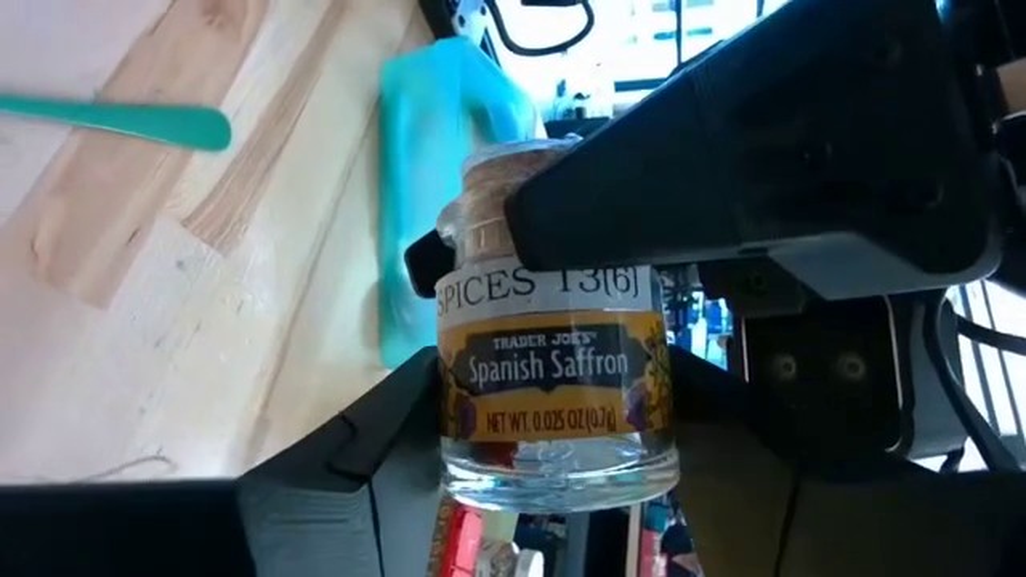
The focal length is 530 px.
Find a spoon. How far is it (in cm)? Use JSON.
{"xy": [189, 127], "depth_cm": 24.0}
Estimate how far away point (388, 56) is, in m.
0.396
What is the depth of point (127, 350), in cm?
21.6
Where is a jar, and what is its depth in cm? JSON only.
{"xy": [557, 435], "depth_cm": 8.0}
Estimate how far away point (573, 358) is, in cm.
8.1
